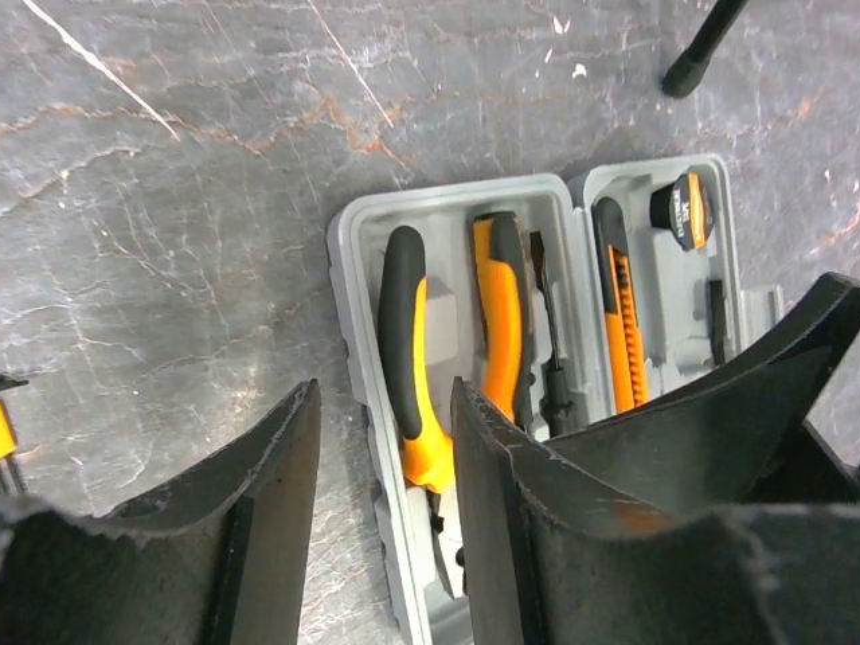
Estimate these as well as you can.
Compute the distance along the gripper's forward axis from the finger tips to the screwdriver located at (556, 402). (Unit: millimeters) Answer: Roughly 67mm ahead of the tips.
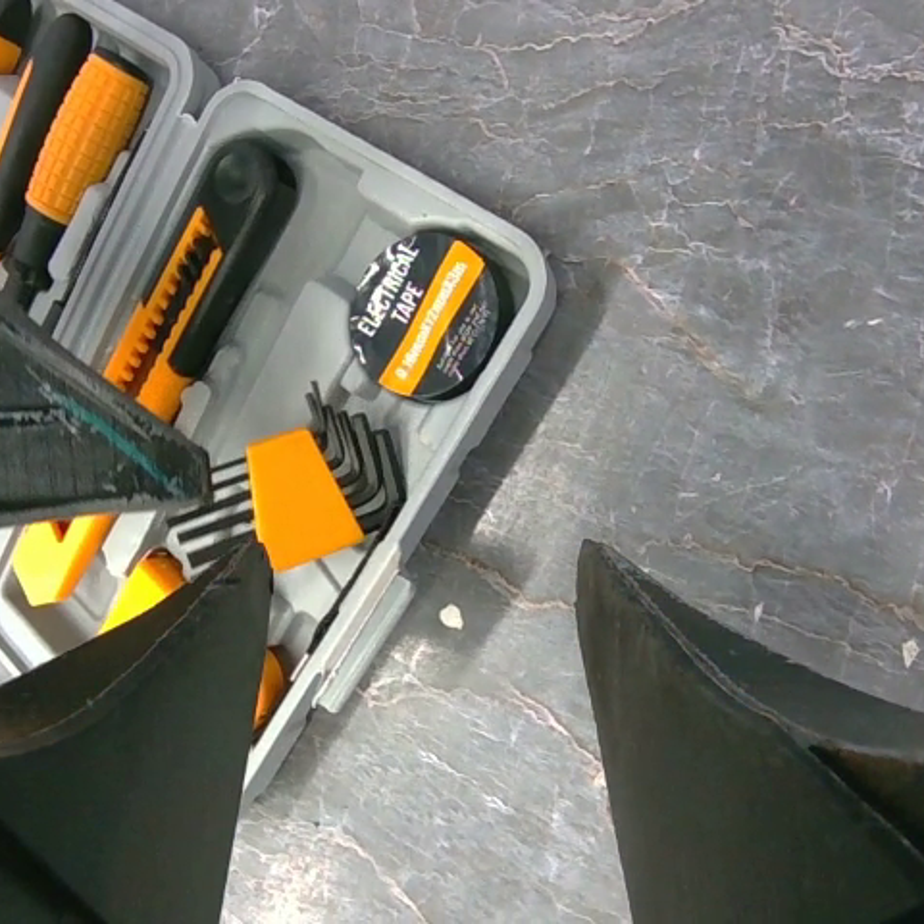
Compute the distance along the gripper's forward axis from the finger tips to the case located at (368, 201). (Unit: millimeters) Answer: Roughly 123mm ahead of the tips.
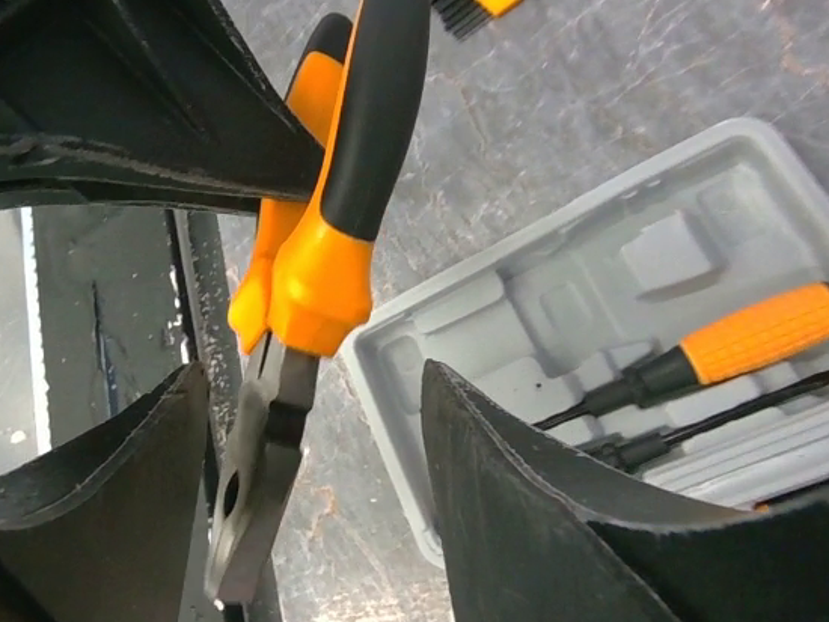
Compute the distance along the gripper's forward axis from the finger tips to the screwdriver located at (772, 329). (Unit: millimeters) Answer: Roughly 62mm ahead of the tips.
